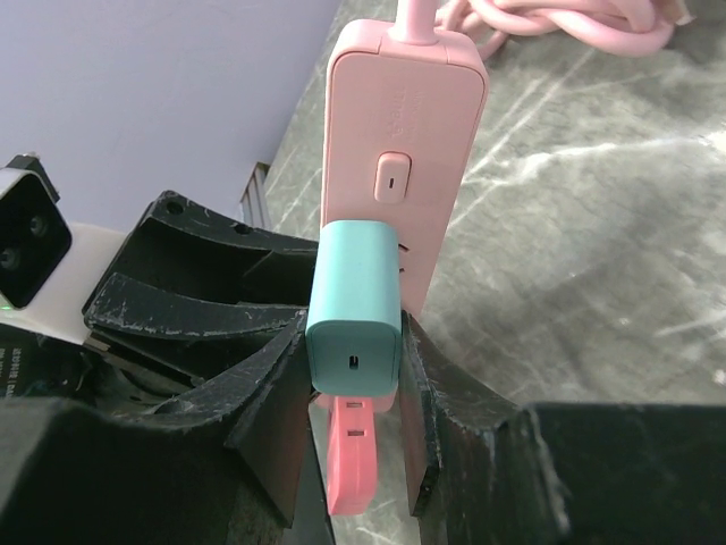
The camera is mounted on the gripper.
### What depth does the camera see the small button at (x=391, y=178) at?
5.4 inches

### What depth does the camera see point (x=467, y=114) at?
4.8 inches

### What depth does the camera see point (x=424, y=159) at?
5.3 inches

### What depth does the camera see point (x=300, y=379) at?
4.9 inches

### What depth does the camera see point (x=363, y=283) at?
5.1 inches

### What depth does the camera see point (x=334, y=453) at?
7.7 inches

